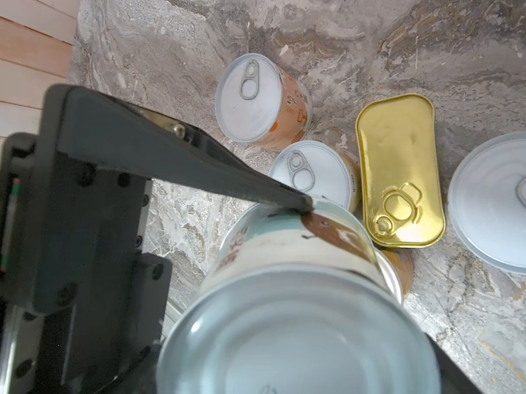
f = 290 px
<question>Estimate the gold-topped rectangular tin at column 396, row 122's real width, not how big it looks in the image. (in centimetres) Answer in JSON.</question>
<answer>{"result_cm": 5.2}</answer>
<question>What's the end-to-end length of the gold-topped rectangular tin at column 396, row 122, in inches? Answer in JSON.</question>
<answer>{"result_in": 4.0}</answer>
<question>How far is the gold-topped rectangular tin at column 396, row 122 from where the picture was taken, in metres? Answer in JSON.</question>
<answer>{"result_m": 0.208}</answer>
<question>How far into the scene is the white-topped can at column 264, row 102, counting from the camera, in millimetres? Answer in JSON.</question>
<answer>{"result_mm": 253}</answer>
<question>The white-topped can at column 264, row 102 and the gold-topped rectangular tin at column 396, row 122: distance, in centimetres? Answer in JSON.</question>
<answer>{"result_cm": 11.2}</answer>
